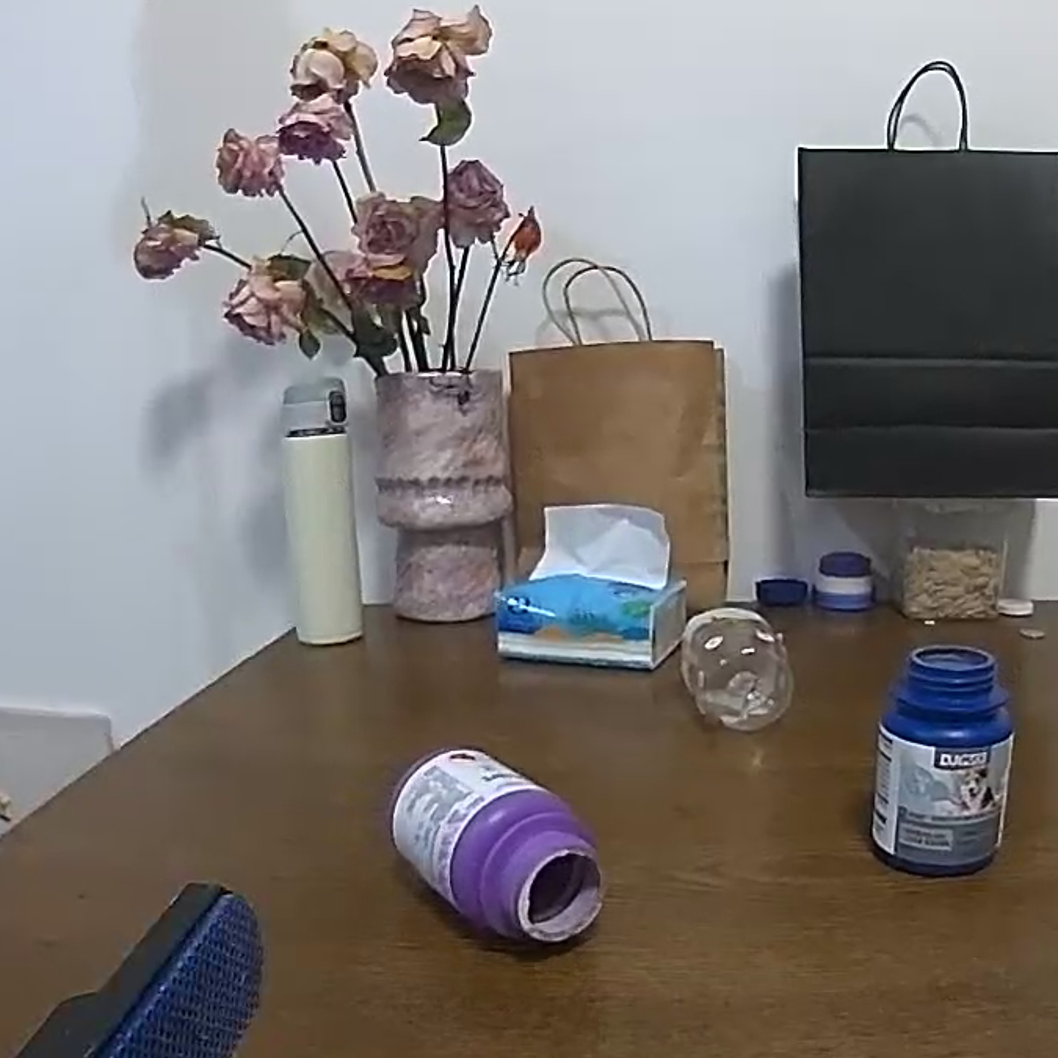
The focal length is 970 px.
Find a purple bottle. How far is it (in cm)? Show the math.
Position in the image: (485, 834)
Edges: (447, 900), (553, 794)
Apparent span = sqrt((553 - 447)^2 + (900 - 794)^2) = 150 px
Actual span ≈ 6.0 cm
Distance from the camera = focal length * actual span / apparent span = 970 * 6.0 / 150 = 38.8 cm
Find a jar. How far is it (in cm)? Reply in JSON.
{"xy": [947, 538], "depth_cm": 88.3}
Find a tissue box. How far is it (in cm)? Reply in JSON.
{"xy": [597, 623], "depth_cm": 73.8}
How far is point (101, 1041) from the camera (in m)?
0.072
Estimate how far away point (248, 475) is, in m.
0.980
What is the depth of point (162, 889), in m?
0.399
